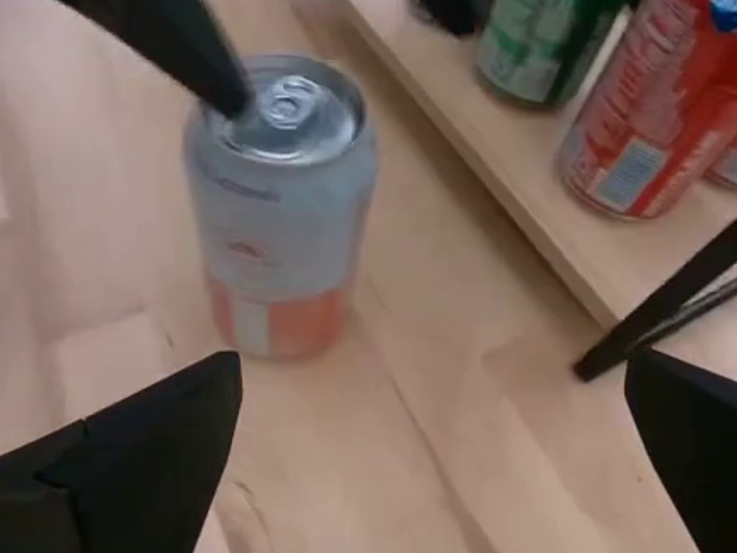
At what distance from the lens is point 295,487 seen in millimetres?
226

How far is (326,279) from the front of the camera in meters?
0.207

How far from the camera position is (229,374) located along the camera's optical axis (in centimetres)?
10.1

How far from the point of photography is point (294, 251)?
7.27 inches

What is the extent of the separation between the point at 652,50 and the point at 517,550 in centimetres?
20.7

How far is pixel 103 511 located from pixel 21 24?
1.344ft

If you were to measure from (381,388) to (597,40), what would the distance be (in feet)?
0.683

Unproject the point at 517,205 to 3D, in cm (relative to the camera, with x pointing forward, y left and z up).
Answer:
(27.7, -7.6, 3.6)

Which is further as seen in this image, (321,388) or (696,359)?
(696,359)

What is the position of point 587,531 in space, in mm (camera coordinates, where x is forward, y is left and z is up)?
(230, -94, -109)

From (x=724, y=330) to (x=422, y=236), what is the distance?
0.179 m

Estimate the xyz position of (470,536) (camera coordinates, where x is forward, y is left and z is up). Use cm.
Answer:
(22.4, -4.2, -10.6)

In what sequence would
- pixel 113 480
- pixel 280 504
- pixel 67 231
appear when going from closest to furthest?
pixel 113 480 < pixel 280 504 < pixel 67 231

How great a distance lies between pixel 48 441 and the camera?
0.229 feet

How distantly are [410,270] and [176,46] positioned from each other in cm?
19.6

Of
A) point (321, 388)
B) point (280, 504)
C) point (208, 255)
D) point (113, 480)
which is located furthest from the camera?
point (321, 388)

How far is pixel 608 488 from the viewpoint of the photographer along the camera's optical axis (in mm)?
242

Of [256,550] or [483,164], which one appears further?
[483,164]

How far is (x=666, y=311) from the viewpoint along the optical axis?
0.680 ft

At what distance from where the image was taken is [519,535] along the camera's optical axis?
226 millimetres

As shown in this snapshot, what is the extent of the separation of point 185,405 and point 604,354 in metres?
0.212

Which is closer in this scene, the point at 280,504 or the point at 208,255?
the point at 208,255

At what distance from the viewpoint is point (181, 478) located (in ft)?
0.274
